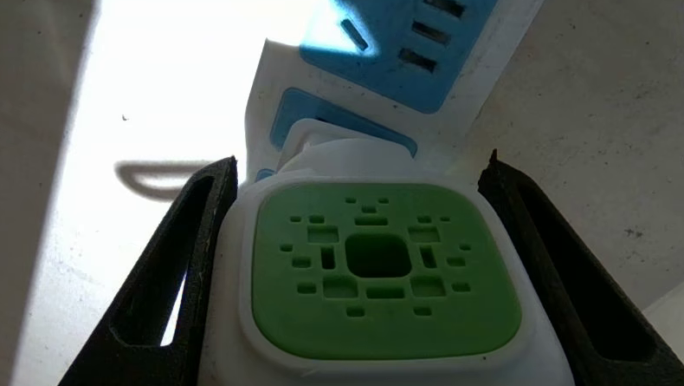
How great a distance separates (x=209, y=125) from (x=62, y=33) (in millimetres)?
55

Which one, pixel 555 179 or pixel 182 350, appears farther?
pixel 555 179

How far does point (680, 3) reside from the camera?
0.427 feet

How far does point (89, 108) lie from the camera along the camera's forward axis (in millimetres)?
197

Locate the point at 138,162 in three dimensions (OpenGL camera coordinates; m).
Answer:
(-0.077, 0.011, -0.209)

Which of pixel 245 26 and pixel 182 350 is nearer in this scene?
pixel 182 350

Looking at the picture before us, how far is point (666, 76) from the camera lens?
0.14m

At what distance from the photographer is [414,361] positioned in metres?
0.07

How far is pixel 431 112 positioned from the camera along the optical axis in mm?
154

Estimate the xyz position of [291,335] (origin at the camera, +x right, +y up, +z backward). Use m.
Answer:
(-0.007, -0.018, -0.072)

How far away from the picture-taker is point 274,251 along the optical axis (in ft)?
0.27

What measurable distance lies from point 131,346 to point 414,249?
0.138 ft

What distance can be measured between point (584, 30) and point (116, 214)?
0.603ft

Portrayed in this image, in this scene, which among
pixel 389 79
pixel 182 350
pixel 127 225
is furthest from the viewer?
pixel 127 225

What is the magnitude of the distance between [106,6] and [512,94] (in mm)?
122

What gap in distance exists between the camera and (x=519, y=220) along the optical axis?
0.331ft

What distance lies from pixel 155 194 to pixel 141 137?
0.086 ft

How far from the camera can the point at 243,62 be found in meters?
0.17

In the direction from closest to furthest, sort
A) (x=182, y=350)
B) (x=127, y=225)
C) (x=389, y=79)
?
(x=182, y=350)
(x=389, y=79)
(x=127, y=225)

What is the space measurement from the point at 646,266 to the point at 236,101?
5.50 inches

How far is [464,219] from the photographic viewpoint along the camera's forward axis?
0.301ft

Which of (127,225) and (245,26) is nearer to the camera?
(245,26)

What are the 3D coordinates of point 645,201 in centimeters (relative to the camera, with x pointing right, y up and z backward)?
(8.6, -0.3, -16.5)
